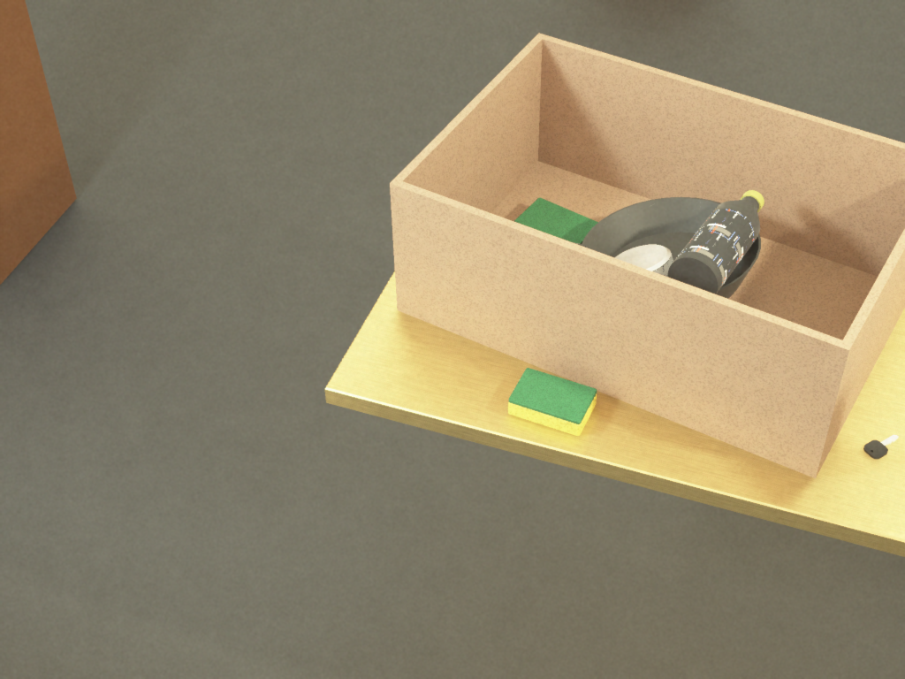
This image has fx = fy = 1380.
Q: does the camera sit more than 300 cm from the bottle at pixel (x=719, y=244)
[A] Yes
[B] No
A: B
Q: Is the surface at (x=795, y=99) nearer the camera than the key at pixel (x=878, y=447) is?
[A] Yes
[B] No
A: B
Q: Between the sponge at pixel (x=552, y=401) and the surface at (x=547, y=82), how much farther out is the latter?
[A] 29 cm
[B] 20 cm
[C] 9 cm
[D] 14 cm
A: A
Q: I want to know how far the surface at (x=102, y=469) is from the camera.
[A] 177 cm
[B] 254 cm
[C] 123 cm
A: B
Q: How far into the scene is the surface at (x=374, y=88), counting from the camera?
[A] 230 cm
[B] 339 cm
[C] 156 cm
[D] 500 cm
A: B
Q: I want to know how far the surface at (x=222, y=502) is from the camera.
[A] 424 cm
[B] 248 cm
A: B
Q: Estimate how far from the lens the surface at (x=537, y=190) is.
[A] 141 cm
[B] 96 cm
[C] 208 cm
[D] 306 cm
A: C
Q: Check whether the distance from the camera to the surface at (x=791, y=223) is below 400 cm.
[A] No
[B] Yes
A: B
